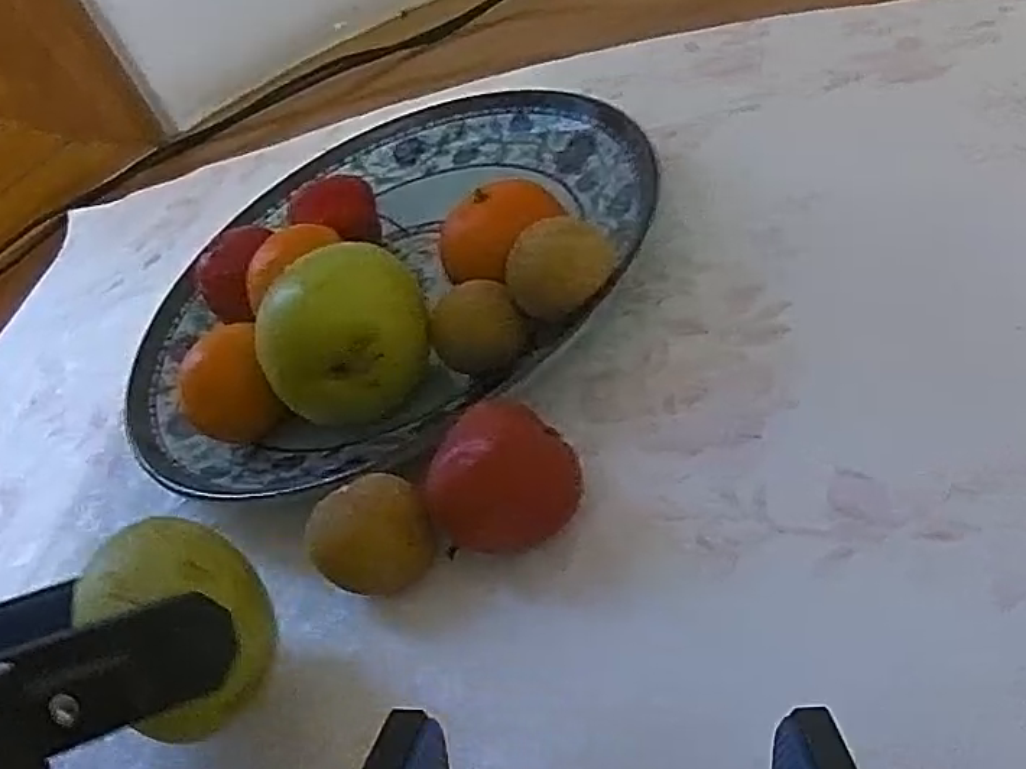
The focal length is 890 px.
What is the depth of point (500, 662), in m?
0.176
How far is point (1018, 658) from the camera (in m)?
0.143
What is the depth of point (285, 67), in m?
0.480
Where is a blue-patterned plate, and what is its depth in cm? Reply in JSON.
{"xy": [568, 142], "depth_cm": 26.9}
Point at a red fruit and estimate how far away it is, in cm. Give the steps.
Position in the image: (505, 474)
Opposite edges: (446, 538), (554, 430)
Size in pixels = sqrt((554 - 446)^2 + (538 - 430)^2) = 153 px
Actual size ≈ 3.1 cm
Distance from the camera = focal length * actual size / size in pixels = 890 * 3.1 / 153 = 18.0 cm
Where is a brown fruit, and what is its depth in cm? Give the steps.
Position in the image: (480, 330)
Opposite edges: (453, 288), (502, 370)
Size in pixels = sqrt((502 - 453)^2 + (370 - 288)^2) = 96 px
Actual size ≈ 2.3 cm
Distance from the camera = focal length * actual size / size in pixels = 890 * 2.3 / 96 = 21.3 cm
